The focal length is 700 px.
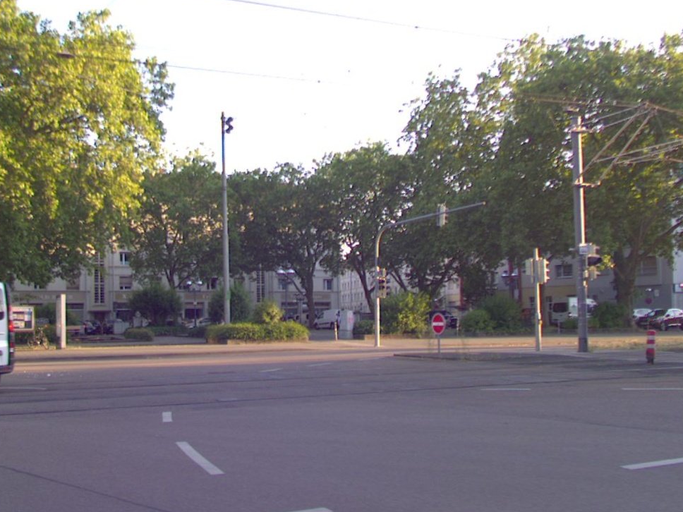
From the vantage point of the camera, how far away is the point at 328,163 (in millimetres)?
74459

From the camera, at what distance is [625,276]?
53963 mm

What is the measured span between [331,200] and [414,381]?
55128 mm

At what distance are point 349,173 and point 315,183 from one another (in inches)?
165

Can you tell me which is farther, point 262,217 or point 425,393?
point 262,217

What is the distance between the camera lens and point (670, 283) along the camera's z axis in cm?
6949

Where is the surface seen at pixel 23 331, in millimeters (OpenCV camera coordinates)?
(-5389, 1245, 11294)

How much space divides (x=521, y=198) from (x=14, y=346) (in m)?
41.8

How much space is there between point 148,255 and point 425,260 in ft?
96.5

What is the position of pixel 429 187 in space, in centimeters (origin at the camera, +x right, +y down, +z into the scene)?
(730, -560, 6242)

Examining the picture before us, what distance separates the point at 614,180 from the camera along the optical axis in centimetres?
4669

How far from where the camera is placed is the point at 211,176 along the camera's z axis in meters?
65.5

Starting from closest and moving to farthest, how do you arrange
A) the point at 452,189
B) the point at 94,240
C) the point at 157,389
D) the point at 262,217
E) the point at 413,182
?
the point at 157,389, the point at 94,240, the point at 452,189, the point at 262,217, the point at 413,182

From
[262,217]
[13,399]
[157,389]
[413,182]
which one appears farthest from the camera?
[413,182]

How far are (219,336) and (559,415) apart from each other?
88.0 feet

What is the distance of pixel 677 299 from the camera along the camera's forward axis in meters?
69.5

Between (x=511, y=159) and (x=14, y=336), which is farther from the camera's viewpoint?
(x=511, y=159)

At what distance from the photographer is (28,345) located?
11339mm

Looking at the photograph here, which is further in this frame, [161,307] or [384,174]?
[384,174]

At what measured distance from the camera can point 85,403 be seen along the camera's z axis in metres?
10.4

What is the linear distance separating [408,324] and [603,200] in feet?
47.9

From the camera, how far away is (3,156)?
27091mm

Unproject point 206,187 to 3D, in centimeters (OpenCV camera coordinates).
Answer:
(-1171, -579, 6013)
